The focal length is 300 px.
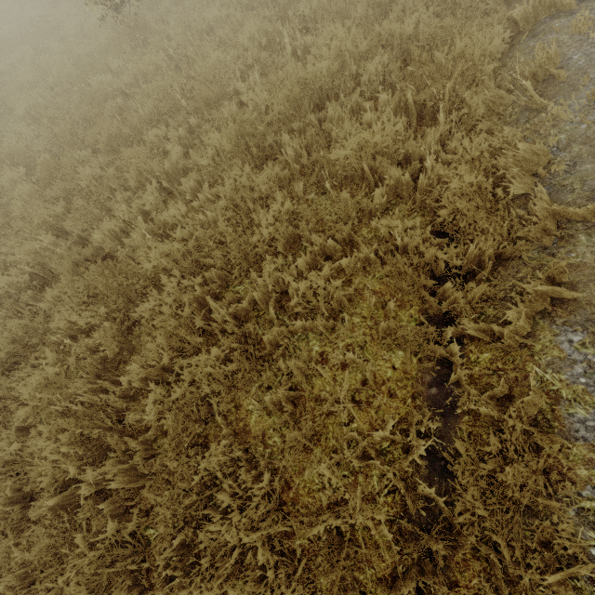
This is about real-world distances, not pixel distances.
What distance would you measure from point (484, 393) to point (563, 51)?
3.76m

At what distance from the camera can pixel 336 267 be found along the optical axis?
319cm

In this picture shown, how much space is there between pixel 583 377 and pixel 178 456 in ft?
10.8

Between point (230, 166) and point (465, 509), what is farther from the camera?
point (230, 166)

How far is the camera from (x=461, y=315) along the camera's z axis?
2.65m

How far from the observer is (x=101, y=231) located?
164 inches

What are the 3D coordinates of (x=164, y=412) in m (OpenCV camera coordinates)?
(-1.35, 1.16, 3.01)

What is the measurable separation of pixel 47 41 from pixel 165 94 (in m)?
7.85

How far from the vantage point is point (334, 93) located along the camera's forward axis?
4.44 meters

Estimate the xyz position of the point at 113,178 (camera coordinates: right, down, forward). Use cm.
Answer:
(-295, -192, 478)

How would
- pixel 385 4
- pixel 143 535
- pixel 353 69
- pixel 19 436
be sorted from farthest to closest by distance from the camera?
pixel 385 4
pixel 353 69
pixel 19 436
pixel 143 535

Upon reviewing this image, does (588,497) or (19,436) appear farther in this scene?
(19,436)

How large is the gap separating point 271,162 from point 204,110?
154cm

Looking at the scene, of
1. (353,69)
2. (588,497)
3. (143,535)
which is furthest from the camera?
(353,69)

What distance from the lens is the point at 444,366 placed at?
262cm

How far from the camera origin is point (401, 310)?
115 inches

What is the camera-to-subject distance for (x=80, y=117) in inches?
225

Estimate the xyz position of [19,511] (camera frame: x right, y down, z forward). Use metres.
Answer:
(-2.78, 2.14, 2.97)

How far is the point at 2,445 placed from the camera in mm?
3156

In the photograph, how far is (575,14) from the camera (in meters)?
3.31

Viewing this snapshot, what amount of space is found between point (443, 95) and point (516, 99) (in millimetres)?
909

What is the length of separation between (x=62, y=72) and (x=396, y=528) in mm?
10451

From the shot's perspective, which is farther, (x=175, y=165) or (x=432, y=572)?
(x=175, y=165)
